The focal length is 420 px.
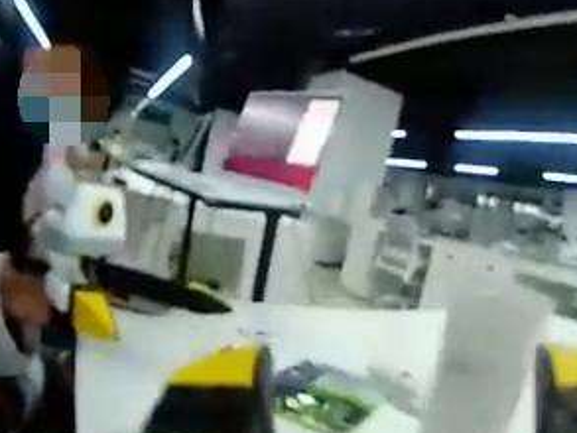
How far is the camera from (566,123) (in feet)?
12.926

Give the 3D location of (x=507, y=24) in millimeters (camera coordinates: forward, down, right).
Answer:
(2692, -1544, 1682)

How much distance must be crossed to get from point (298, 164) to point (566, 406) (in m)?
0.812

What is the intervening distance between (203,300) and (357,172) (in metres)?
4.611

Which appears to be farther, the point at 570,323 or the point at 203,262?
the point at 203,262

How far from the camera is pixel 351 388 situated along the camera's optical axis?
43.2 cm

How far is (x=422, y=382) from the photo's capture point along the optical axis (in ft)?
1.362

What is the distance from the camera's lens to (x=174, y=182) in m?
0.747

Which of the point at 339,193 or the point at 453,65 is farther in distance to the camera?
the point at 339,193

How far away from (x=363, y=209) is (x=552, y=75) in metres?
2.434

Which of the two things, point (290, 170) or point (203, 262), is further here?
point (203, 262)

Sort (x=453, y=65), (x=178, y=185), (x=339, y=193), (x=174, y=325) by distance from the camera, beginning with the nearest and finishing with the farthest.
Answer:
(x=174, y=325) < (x=178, y=185) < (x=453, y=65) < (x=339, y=193)

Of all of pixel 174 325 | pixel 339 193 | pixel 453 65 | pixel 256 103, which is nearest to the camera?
pixel 174 325

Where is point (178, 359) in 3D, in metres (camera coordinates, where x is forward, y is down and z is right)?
(0.430, 0.156, -0.129)

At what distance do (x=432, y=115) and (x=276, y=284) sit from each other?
384.5 cm

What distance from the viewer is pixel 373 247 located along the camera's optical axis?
12.523ft

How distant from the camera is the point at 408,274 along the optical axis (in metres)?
3.472

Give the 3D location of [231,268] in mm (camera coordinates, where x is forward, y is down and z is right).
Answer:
(2226, 282, -317)

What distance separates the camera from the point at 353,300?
12.370ft

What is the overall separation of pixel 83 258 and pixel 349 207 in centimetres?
422.3

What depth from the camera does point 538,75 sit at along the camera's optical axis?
343.7cm

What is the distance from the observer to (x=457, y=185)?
193.96 inches

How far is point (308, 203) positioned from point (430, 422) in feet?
2.066
